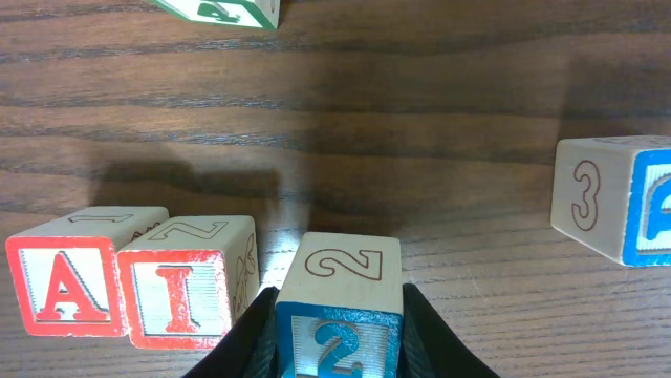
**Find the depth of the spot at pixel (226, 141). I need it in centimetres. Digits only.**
11.3

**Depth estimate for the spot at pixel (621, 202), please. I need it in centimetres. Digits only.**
8.4

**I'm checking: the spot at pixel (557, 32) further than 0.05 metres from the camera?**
Yes

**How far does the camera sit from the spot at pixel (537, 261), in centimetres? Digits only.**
11.8

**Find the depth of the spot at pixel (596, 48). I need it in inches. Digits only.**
4.1

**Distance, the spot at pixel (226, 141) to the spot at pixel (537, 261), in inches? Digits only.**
4.5

